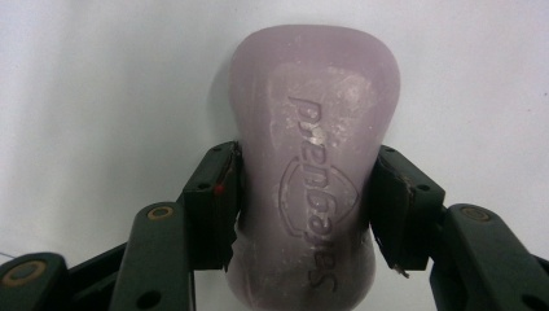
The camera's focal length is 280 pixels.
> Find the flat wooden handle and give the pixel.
No flat wooden handle in view.
